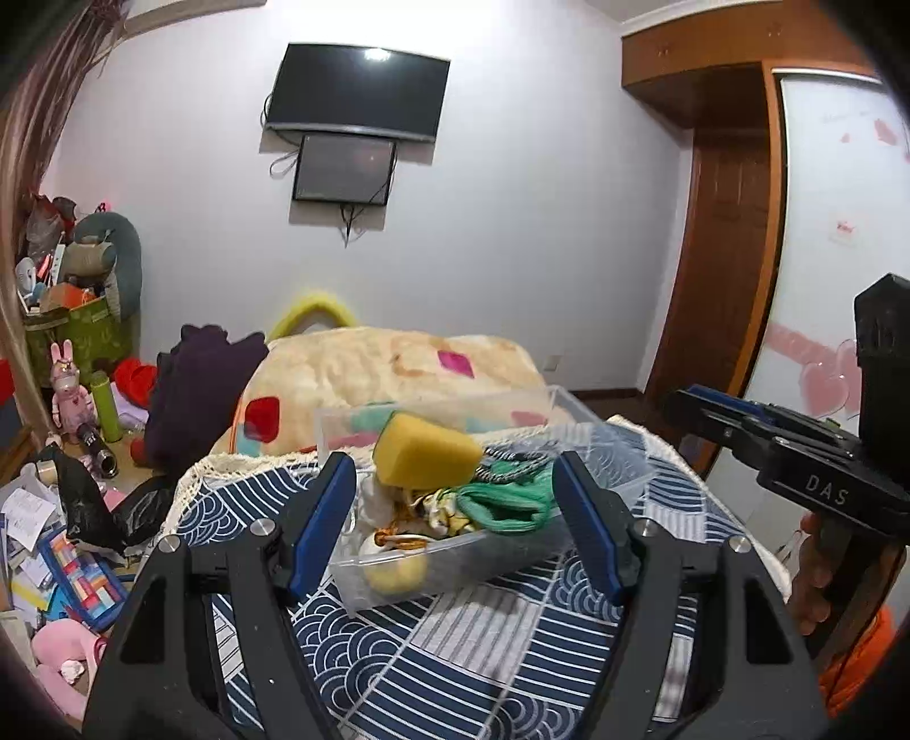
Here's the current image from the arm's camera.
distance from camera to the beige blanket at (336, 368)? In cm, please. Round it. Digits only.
70
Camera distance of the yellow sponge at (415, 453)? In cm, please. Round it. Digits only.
19
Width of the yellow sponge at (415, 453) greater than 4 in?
no
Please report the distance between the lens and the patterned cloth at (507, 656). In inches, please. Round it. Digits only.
7
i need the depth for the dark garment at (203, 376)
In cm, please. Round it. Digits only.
57
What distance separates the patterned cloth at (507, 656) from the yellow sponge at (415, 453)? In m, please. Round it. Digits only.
0.16
